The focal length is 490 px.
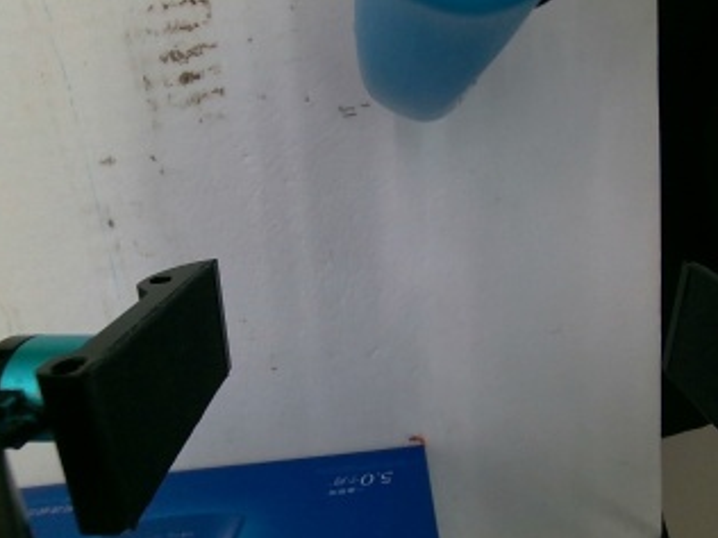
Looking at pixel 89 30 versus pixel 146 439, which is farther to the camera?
pixel 89 30

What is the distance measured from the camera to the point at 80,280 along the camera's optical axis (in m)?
0.278

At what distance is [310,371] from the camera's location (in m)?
0.282

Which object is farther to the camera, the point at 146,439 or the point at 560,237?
the point at 560,237

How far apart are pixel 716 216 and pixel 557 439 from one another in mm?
222

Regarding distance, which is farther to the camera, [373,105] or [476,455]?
[476,455]

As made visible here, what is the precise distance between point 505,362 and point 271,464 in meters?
0.148

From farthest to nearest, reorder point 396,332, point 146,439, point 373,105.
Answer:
point 396,332
point 373,105
point 146,439

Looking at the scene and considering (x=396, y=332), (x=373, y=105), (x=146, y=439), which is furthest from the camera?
(x=396, y=332)

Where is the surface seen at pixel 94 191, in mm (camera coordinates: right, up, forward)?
(-137, 40, 269)

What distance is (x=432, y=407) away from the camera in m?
0.284

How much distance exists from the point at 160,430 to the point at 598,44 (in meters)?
0.266

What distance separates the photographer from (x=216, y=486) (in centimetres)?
27.4

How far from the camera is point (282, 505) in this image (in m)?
0.250

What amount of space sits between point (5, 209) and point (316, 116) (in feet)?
0.557

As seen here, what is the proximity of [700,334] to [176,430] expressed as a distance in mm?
93

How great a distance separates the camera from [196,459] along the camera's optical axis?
0.295 meters

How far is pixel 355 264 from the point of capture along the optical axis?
27.0 centimetres

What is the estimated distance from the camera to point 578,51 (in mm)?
245

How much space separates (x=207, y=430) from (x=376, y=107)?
20.3cm

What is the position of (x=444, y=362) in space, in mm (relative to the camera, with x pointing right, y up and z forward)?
(49, -53, 278)

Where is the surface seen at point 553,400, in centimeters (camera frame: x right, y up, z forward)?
(11.4, -7.7, 28.0)

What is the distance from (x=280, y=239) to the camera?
0.884ft
